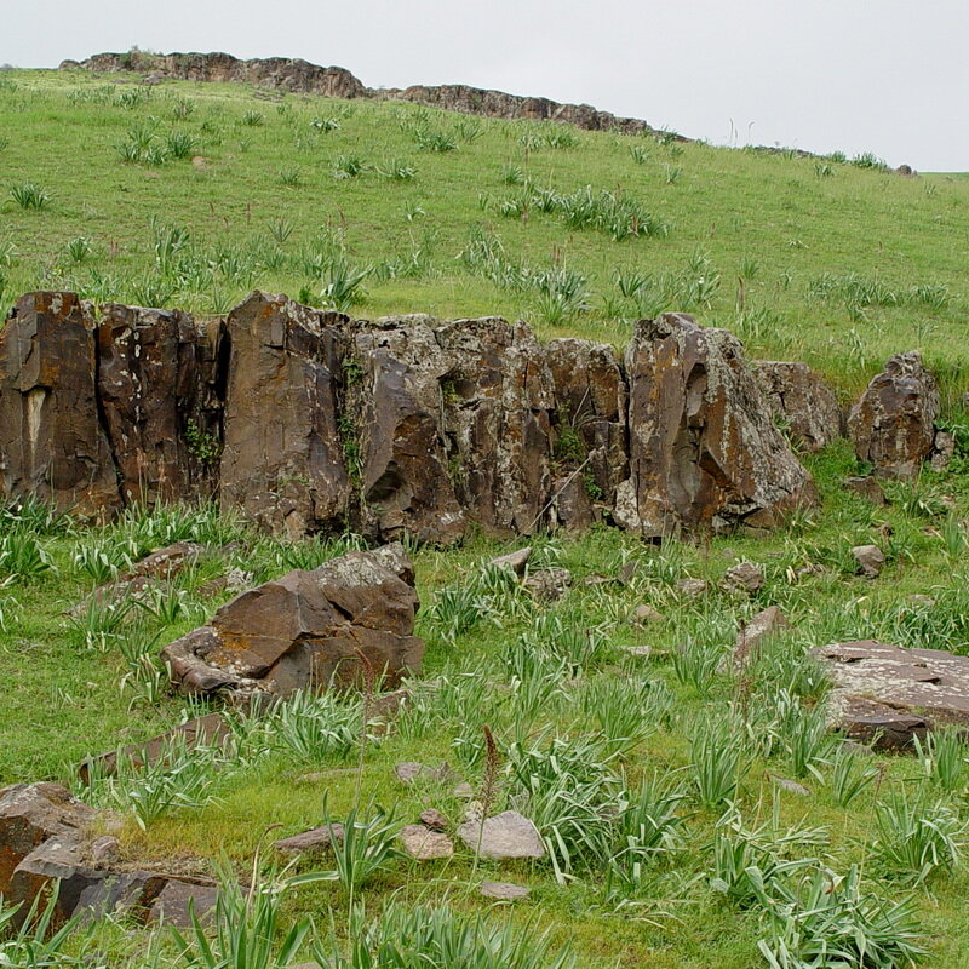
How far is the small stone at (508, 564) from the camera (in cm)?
1006.2
